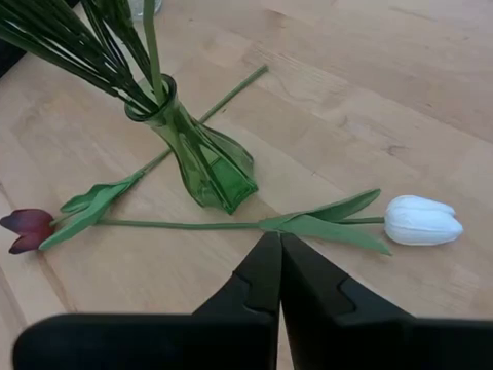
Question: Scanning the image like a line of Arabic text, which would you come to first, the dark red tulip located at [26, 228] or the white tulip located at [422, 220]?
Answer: the white tulip

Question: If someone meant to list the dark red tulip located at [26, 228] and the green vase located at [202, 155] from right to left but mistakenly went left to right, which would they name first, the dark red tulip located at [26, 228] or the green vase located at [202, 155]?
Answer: the dark red tulip

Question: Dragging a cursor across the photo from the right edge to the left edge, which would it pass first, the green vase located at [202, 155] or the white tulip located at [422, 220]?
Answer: the white tulip

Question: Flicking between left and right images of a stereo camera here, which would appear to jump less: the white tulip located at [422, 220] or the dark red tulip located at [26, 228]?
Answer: the dark red tulip

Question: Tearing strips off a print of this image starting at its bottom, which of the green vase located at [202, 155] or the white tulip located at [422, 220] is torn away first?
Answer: the white tulip

